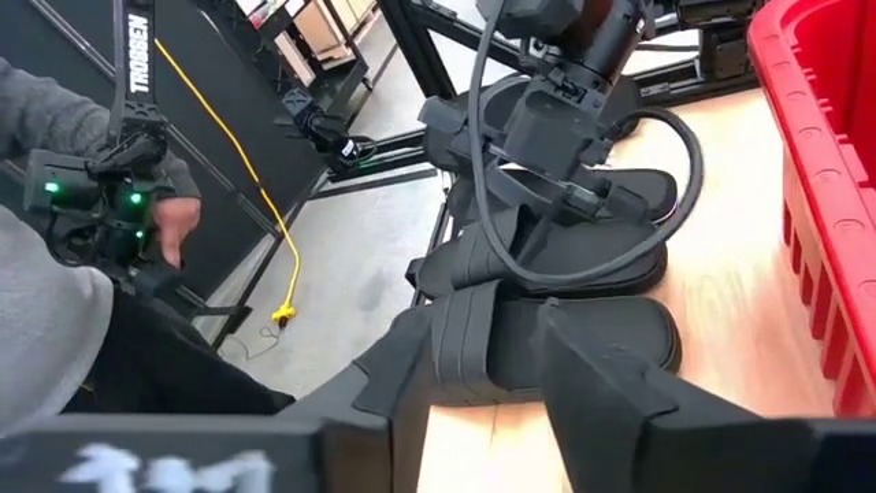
Horizontally, the gripper falls on this side of the bin near 810,34 in the photo: left
The side of the image the flip-flop near 463,264 must move toward to reach the bin near 810,34 is the right.
The flip-flop near 463,264 is the target; the vertical direction the bin near 810,34 needs to travel in the image is down.
the flip-flop near 463,264 is the destination; in depth from the camera, the bin near 810,34 goes farther
